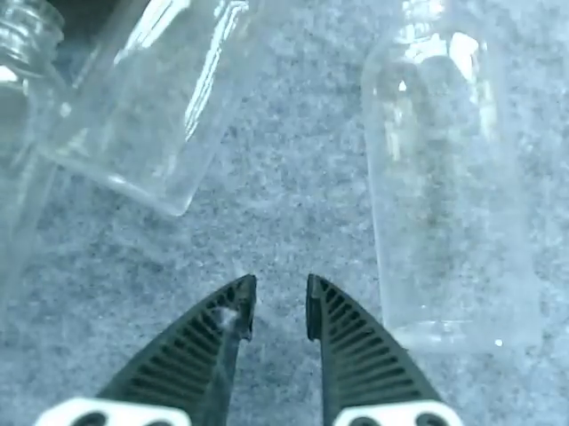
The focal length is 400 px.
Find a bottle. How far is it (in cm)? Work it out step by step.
Pixel: (459, 288)
Endpoints: (369, 183), (516, 169)
Size in pixels = √((516 - 369)² + (183 - 169)²) = 148 px
Actual size ≈ 5.4 cm
Depth = focal length × actual size / size in pixels = 400 × 5.4 / 148 = 14.6 cm
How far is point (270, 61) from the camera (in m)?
0.142
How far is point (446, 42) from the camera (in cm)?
14.8
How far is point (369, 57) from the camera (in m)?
0.145
